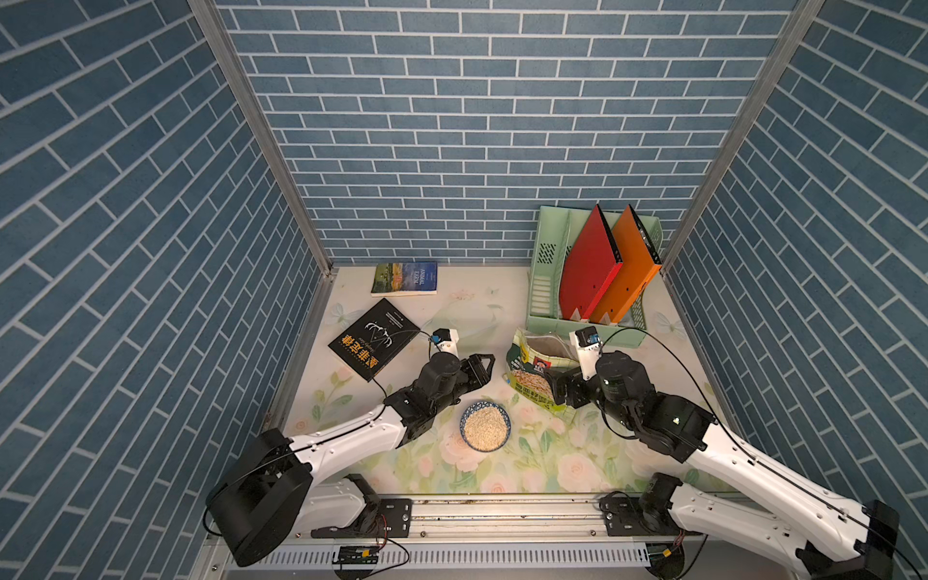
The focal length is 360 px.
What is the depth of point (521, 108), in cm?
86.4
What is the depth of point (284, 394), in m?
0.979
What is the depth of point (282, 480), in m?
0.416
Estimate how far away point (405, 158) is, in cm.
96.8
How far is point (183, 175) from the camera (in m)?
0.674
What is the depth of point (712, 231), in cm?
103.0
